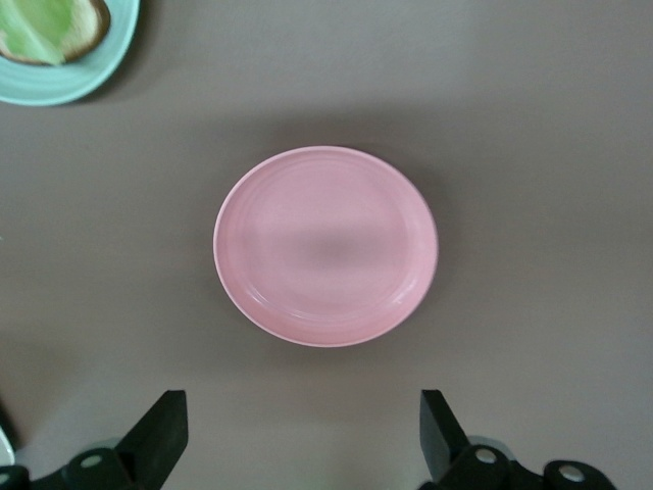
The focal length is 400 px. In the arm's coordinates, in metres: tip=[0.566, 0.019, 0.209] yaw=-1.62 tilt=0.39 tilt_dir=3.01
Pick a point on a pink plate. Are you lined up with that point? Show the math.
Pink plate: pixel (324, 239)
Where the gripper would land: (325, 208)
Error right in the image ≈ -0.001 m
Error up in the image ≈ -0.031 m
Image right, in the arm's axes = (cos(yaw), sin(yaw)) = (cos(-1.62), sin(-1.62)) = (-0.049, -0.999)
Image up, in the arm's axes = (-sin(yaw), cos(yaw)) = (0.999, -0.049)
Move = error right × image right + error up × image up = -0.001 × (-0.049, -0.999) + (-0.031) × (0.999, -0.049) = (-0.031, 0.003) m
New position = tip + move = (0.566, 0.019) + (-0.031, 0.003) = (0.535, 0.022) m
Length of the move = √((-0.031)² + 0.003²) = 0.031 m
Lined up (within 0.02 m)? 0.031 ≥ 0.02, so no
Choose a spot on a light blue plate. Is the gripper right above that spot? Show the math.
Light blue plate: pixel (26, 86)
Where the gripper would land: (325, 208)
Error right in the image ≈ -0.234 m
Error up in the image ≈ 0.107 m
Image right, in the arm's axes = (cos(yaw), sin(yaw)) = (cos(-1.62), sin(-1.62)) = (-0.049, -0.999)
Image up, in the arm's axes = (-sin(yaw), cos(yaw)) = (0.999, -0.049)
Move = error right × image right + error up × image up = -0.234 × (-0.049, -0.999) + 0.107 × (0.999, -0.049) = (0.118, 0.229) m
New position = tip + move = (0.566, 0.019) + (0.118, 0.229) = (0.684, 0.248) m
Length of the move = √(0.118² + 0.229²) = 0.258 m
Lined up (within 0.02 m)? 0.258 ≥ 0.02, so no
